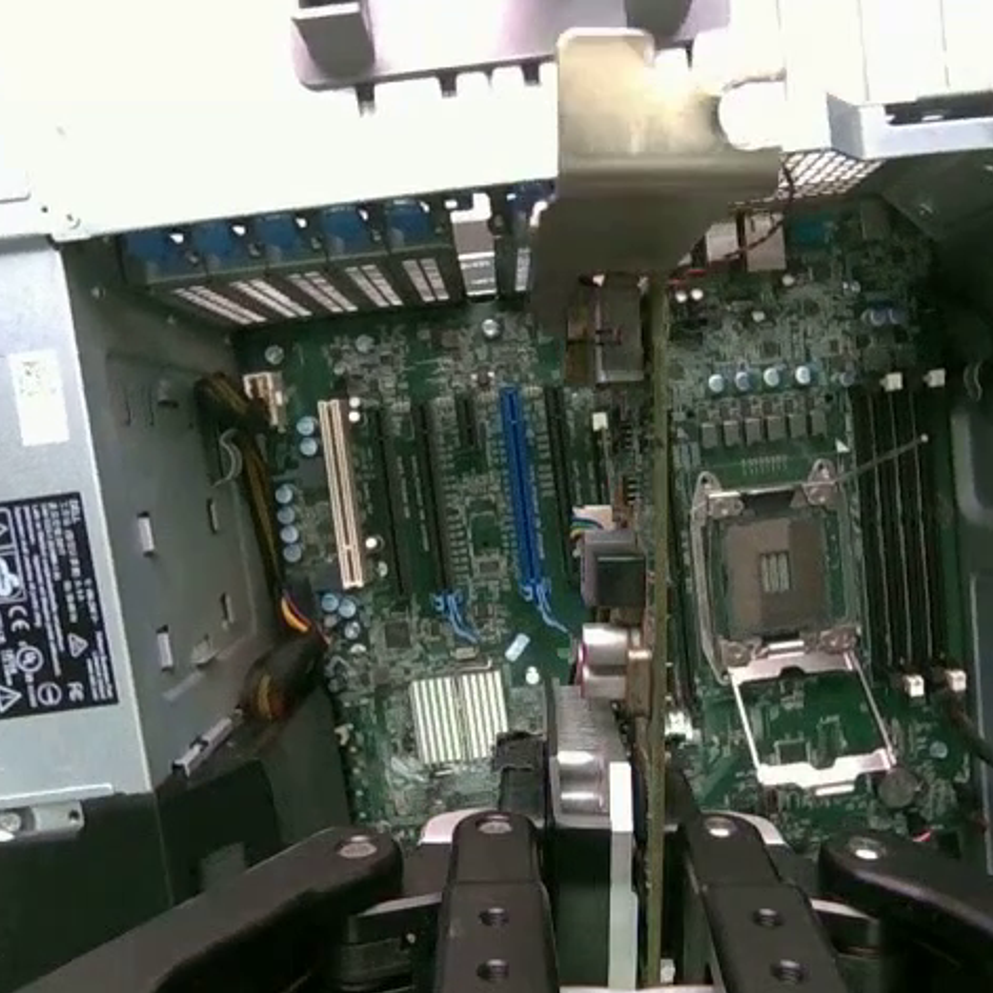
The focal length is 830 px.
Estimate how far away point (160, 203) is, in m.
0.230
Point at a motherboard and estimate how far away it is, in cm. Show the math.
Pixel: (451, 482)
Edges: (297, 597), (952, 515)
Size in pixels = sqrt((952 - 297)^2 + (597 - 515)^2) = 660 px
True size ≈ 31.2 cm
Distance = focal length * true size / size in pixels = 830 * 31.2 / 660 = 39.2 cm
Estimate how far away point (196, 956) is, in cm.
7.9
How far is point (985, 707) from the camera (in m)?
0.395
